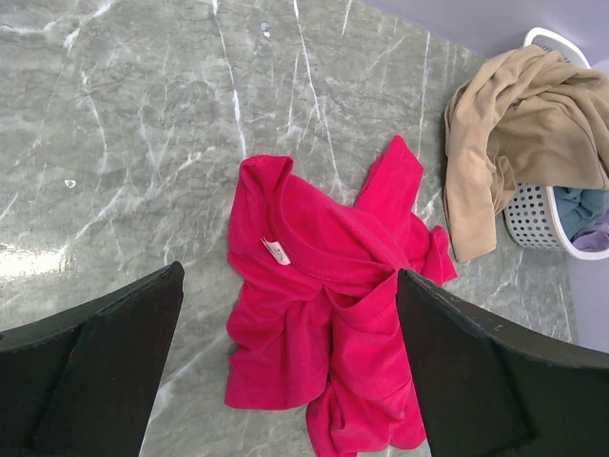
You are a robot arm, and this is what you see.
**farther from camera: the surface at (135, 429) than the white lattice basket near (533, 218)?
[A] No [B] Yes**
A

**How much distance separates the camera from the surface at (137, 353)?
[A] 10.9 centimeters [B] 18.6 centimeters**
A

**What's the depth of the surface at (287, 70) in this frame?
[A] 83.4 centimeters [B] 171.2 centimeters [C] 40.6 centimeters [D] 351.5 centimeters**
C

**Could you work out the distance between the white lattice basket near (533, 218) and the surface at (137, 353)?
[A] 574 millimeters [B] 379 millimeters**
A

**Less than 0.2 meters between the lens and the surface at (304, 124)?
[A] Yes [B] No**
B

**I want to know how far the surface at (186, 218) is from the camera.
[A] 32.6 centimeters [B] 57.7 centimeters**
A

